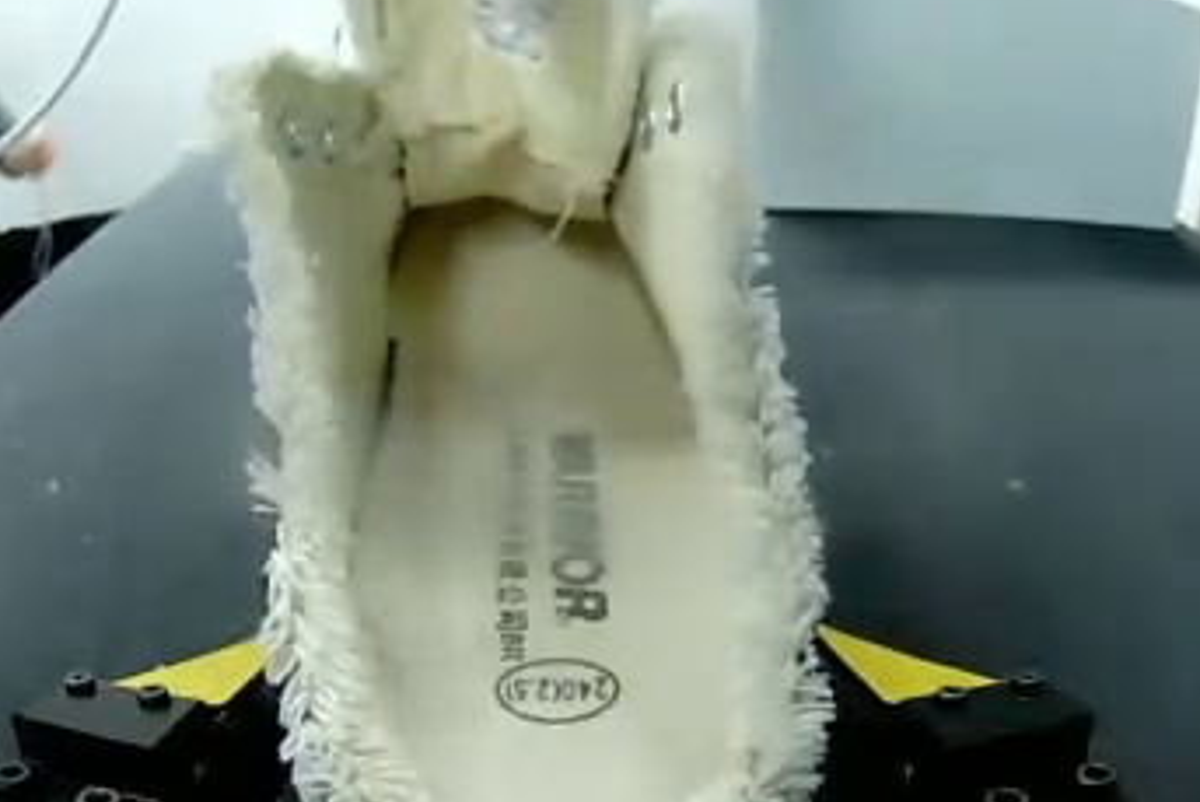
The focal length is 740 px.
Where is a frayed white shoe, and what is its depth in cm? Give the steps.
Pixel: (544, 569)
Edge pixels: (279, 457), (795, 413)
Apparent size = √((795 - 279)² + (457 - 413)²) = 518 px
Real size ≈ 7.3 cm
Distance from the camera = focal length × real size / apparent size = 740 × 7.3 / 518 = 10.4 cm
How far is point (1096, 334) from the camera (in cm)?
22.5
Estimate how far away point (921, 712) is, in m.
0.07
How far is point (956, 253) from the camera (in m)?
0.29
